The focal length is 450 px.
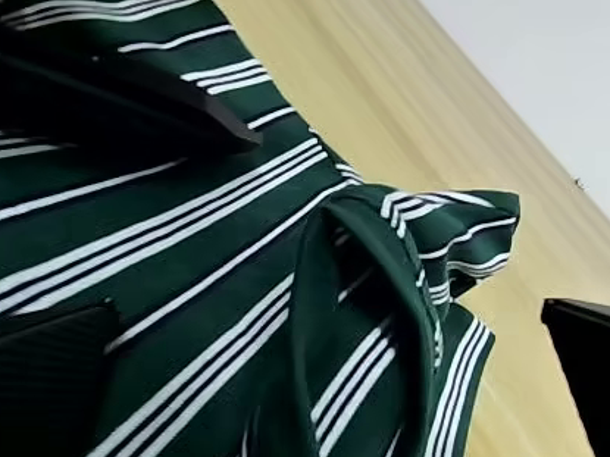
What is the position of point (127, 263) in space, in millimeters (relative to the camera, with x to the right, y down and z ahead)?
(-47, 10, 121)

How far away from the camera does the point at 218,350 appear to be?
11.7 centimetres

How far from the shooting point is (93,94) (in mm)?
122

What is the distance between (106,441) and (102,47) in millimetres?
126

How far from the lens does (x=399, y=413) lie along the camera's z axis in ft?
0.423

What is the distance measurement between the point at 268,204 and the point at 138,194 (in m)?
0.047

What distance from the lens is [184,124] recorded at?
0.135 m

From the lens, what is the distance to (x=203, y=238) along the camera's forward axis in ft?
0.459

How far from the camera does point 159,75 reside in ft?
0.443

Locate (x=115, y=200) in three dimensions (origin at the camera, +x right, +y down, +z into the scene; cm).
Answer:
(-5.3, -0.7, 13.0)

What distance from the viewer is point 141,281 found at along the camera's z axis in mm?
120

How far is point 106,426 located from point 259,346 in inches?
1.69

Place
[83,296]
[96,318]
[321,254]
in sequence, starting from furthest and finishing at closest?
[321,254] > [83,296] > [96,318]

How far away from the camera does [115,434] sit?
0.093 meters

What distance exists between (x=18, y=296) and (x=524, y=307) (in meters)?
0.260

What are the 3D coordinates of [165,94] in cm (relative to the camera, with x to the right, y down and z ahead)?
(-3.9, -3.7, 13.1)

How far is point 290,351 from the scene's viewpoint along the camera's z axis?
122 millimetres

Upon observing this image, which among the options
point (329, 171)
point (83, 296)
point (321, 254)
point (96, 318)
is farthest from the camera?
point (329, 171)

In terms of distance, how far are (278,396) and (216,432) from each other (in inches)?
0.69

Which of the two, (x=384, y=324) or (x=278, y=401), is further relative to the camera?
(x=384, y=324)

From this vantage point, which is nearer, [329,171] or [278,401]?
[278,401]

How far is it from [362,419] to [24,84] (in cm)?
12.2

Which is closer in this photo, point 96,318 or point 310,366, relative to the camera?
point 96,318
